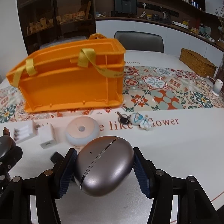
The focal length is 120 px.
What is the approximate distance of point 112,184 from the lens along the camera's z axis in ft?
0.263

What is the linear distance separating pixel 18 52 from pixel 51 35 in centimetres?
65.9

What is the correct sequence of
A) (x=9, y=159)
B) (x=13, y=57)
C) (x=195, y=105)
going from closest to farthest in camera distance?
(x=9, y=159) < (x=195, y=105) < (x=13, y=57)

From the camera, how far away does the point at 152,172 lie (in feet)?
0.238

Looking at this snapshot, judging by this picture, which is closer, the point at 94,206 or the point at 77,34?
the point at 94,206

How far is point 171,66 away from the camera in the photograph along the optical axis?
54.0 cm

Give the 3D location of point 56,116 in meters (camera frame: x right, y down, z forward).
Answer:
(-0.147, 0.011, 0.281)

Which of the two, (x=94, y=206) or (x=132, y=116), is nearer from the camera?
(x=94, y=206)

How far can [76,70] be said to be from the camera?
212 millimetres

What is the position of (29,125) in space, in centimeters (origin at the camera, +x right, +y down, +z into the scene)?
(-21.1, 3.2, 23.9)

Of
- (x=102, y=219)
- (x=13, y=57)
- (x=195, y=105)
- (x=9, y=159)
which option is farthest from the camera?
(x=13, y=57)

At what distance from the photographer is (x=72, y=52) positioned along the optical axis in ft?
1.105

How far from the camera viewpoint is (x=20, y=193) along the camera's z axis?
4.0 centimetres

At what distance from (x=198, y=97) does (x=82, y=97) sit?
0.411 m

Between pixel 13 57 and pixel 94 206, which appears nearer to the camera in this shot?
pixel 94 206

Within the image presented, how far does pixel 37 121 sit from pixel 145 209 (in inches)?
12.85

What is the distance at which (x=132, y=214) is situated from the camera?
0.130 m

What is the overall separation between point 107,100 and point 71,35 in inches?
56.82

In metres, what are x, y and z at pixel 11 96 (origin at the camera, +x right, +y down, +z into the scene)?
(-0.453, -0.083, 0.373)

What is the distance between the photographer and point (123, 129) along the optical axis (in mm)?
253

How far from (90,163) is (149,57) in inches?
27.44

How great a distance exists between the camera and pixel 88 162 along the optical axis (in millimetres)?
88

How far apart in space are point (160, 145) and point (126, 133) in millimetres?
80
